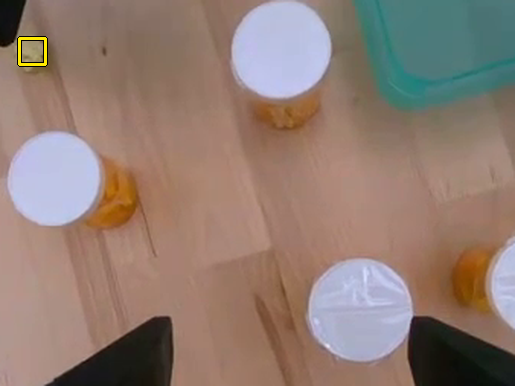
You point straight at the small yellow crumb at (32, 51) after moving 146 mm left and 69 mm up.
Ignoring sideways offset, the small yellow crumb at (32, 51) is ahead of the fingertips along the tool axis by 222 mm.
